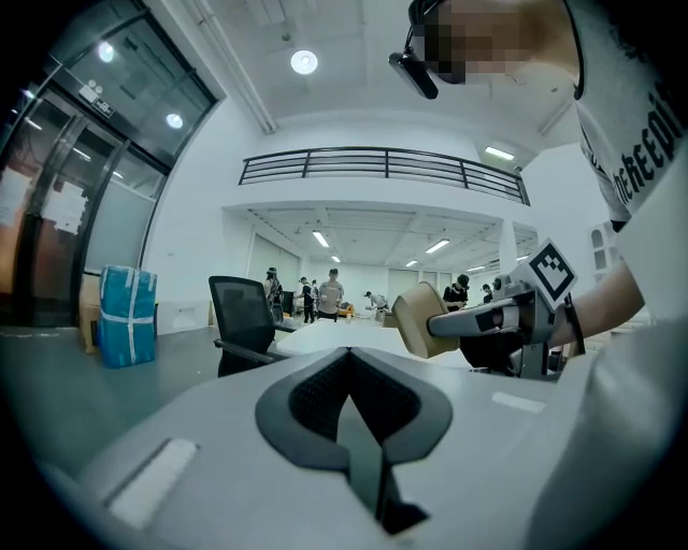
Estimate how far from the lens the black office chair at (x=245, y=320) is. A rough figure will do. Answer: About 0.9 meters
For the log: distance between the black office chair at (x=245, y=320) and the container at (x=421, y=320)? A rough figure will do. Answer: About 1.0 meters
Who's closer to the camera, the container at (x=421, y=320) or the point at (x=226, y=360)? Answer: The container at (x=421, y=320)
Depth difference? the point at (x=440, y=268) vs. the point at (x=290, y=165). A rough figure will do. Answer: About 3.2 meters
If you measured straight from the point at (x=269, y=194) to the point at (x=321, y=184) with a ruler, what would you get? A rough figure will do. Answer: About 0.9 meters
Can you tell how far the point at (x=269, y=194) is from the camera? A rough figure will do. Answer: About 2.5 meters
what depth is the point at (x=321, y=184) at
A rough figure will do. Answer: About 2.4 meters
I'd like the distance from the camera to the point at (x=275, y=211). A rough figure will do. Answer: About 3.3 meters
